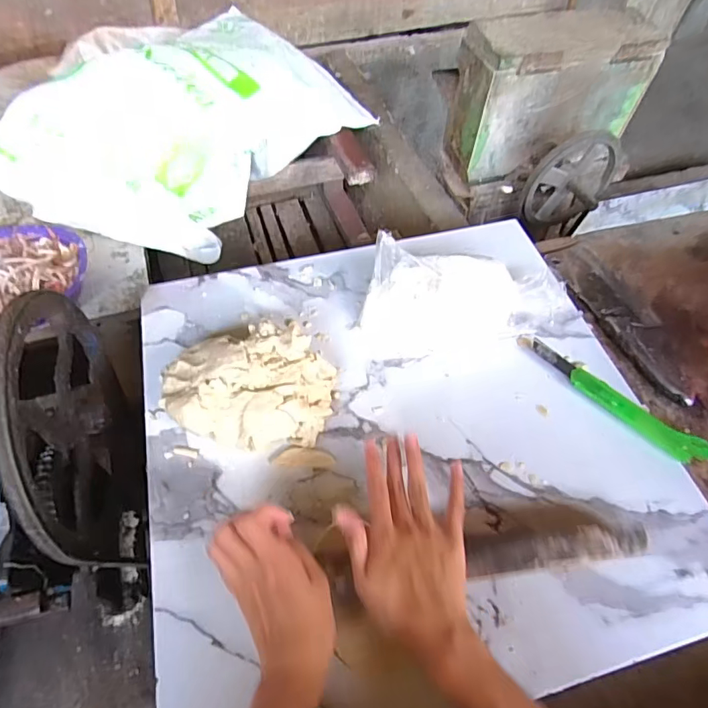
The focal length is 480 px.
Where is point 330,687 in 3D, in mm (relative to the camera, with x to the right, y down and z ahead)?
(-18, 250, 358)

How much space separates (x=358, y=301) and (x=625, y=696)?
3.527ft

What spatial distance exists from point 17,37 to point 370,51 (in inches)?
35.82

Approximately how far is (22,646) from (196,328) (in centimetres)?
42.0

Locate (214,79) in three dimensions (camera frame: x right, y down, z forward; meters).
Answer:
(-0.252, -0.495, 0.882)

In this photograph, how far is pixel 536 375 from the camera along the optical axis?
0.51 metres

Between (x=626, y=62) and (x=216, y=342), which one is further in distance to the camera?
(x=626, y=62)

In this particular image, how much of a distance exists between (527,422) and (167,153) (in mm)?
786

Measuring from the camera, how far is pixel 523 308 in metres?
0.55

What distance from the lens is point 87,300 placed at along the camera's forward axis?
32.58 inches

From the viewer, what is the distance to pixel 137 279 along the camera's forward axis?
86.8 centimetres

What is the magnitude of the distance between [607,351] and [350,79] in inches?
42.03

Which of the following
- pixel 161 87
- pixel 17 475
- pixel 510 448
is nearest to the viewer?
pixel 17 475

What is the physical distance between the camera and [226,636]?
0.38m

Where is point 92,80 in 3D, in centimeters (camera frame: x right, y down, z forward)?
(-45.1, -47.0, 84.3)

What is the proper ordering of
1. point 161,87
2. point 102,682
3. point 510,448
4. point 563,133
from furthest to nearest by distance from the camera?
point 563,133
point 161,87
point 102,682
point 510,448

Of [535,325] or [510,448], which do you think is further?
[535,325]

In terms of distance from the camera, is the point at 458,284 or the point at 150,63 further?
the point at 150,63

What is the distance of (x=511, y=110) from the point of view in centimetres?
87.0

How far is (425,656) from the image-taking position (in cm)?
32.0

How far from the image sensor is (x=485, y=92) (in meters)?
0.84

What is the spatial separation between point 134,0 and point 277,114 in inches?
23.58

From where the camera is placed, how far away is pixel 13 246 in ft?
2.60
